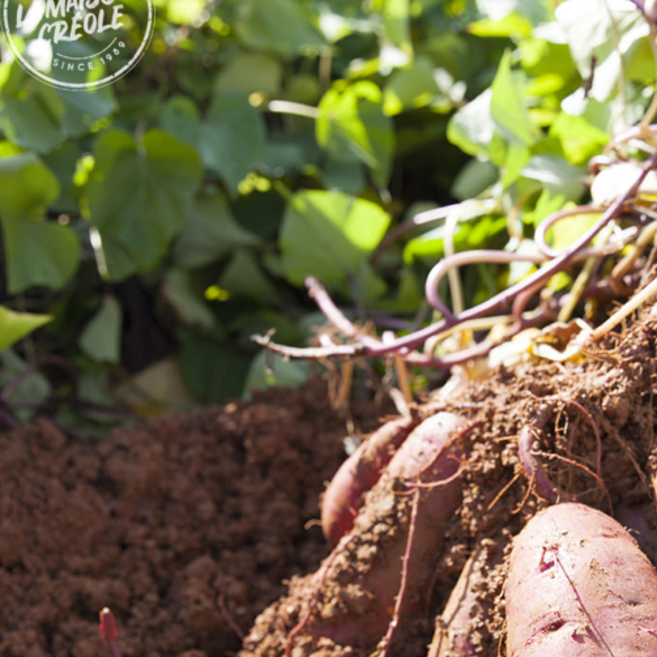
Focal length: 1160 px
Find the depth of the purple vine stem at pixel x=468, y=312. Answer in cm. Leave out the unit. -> 51.8
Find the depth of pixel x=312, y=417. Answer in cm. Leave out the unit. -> 61.3
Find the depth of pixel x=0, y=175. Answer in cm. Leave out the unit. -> 59.1
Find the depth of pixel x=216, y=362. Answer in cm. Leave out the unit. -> 68.9
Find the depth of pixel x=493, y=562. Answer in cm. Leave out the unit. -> 46.7
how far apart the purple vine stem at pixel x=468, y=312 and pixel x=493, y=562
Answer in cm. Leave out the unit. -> 11.8
